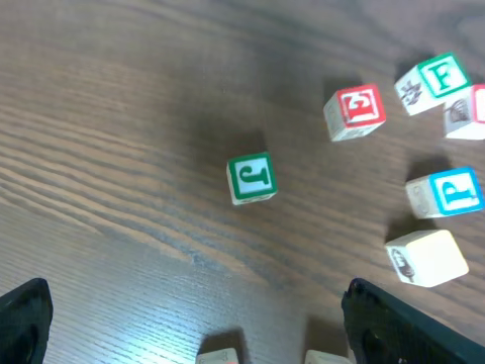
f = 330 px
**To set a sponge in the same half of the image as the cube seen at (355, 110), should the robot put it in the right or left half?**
right

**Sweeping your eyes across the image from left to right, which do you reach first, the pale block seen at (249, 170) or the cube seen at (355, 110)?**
the pale block

